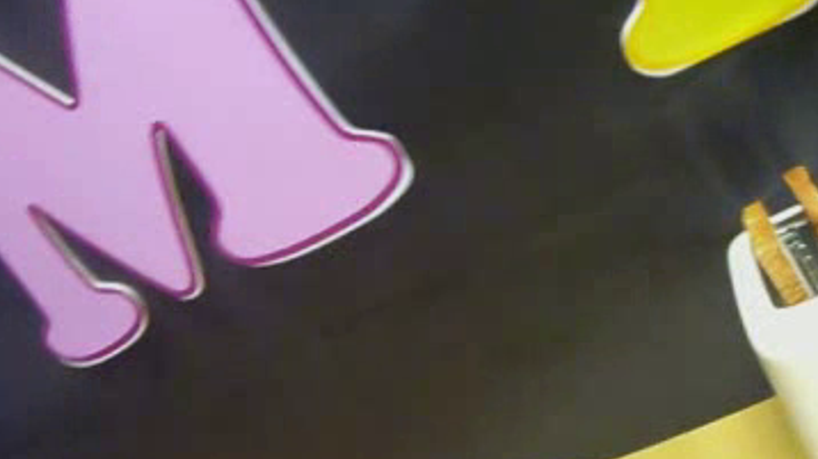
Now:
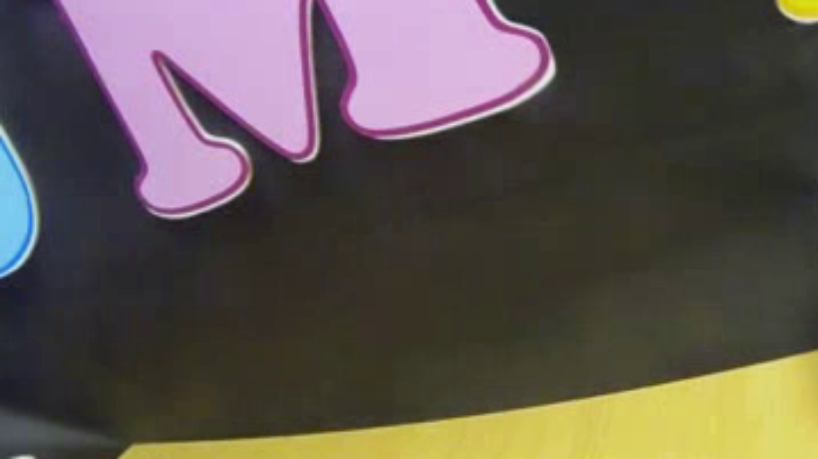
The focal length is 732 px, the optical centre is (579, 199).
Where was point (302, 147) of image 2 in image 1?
[186, 284]
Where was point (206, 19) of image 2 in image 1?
[69, 167]
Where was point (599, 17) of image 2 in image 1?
[447, 108]
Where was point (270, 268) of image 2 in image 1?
[190, 402]
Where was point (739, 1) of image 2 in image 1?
[587, 66]
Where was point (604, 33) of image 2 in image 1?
[455, 124]
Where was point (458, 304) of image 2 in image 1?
[380, 412]
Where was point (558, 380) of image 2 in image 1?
out of view
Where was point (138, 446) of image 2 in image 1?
out of view
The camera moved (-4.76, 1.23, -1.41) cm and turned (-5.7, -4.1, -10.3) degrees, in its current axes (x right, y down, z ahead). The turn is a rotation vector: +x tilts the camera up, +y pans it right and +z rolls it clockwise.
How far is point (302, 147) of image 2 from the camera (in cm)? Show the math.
In image 1: (186, 284)
Lens distortion: too large to triangulate
Depth ≈ 50.2 cm
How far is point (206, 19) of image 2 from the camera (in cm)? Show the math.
In image 1: (69, 167)
Lens distortion: too large to triangulate
Depth ≈ 44.2 cm
